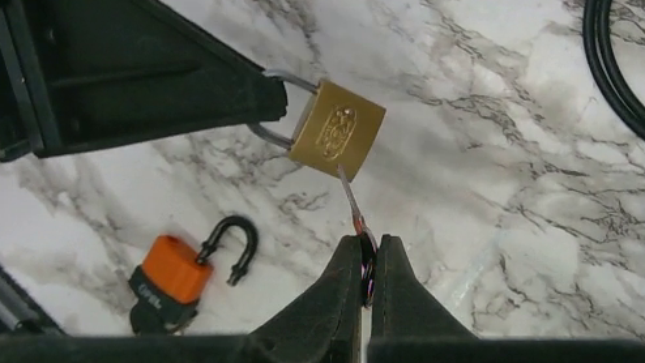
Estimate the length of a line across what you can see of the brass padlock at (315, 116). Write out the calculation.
Actual size ~ 3.5 cm
Edge pixels: (298, 160), (330, 81)
Size in the image = sqrt((330 - 298)**2 + (160 - 81)**2) = 85 px
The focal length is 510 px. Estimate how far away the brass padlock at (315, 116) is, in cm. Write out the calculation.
Depth = focal length * actual size / size in the image = 510 * 3.5 / 85 = 21.0 cm
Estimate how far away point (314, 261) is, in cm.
31.1
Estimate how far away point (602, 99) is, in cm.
25.0
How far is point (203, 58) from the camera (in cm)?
19.0
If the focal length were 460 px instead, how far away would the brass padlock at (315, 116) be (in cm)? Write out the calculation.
Depth = focal length * actual size / size in the image = 460 * 3.5 / 85 = 18.9 cm
